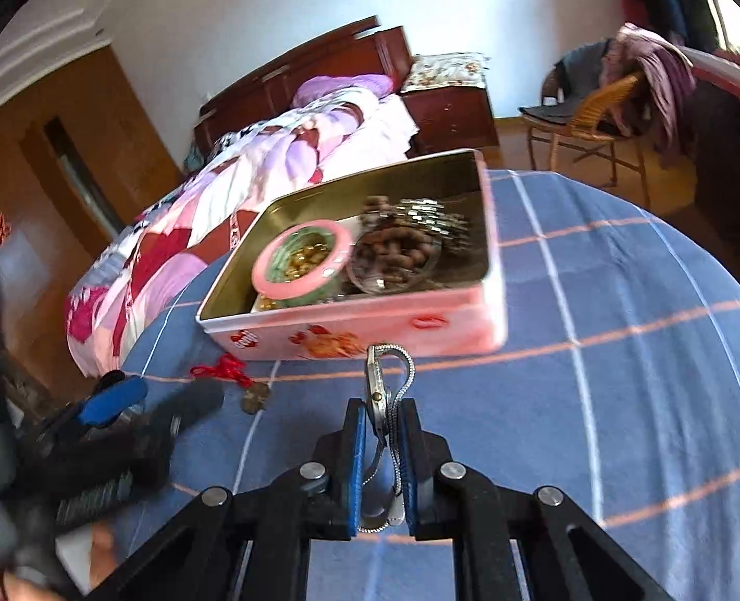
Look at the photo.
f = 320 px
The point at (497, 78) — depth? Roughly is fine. 169 centimetres
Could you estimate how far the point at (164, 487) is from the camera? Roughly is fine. 16 centimetres
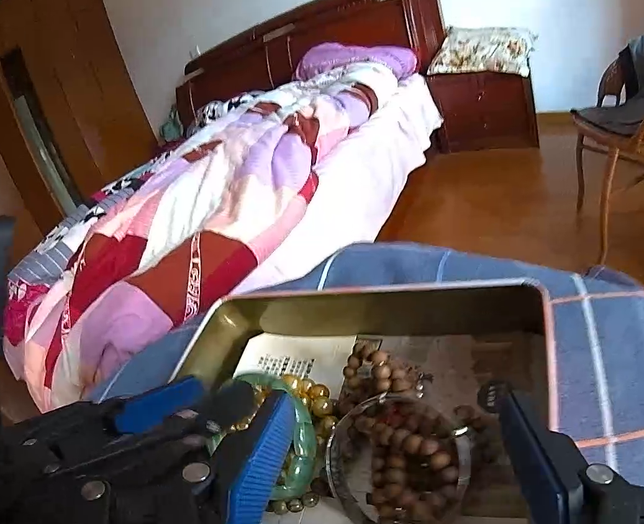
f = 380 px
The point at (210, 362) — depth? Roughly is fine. 23 centimetres
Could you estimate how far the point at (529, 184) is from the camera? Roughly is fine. 143 centimetres
